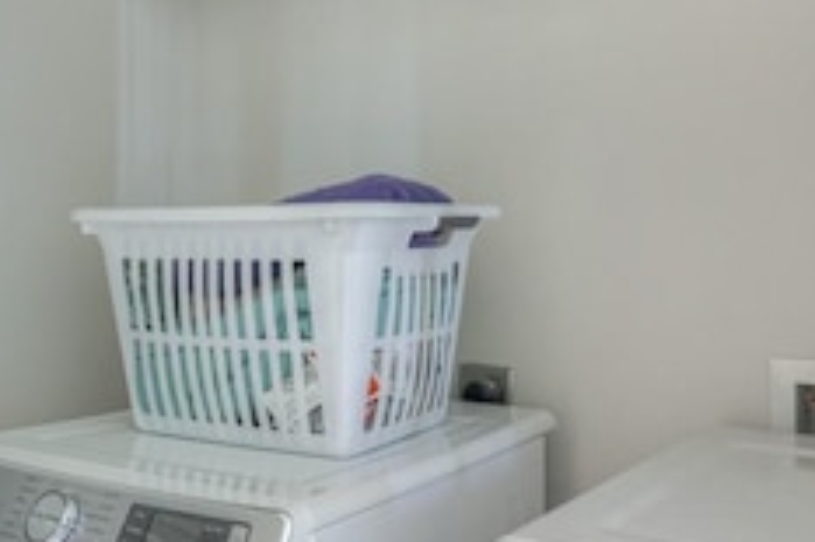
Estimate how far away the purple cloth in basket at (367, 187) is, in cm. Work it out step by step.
Edge pixels: (284, 198), (451, 200)
Real span ≈ 23.7 cm
Apparent span = √((451 - 284)² + (200 - 198)²) = 167 px
Focal length ≈ 1030 px
Distance = focal length · real span / apparent span = 1030 · 23.7 / 167 = 146.2 cm
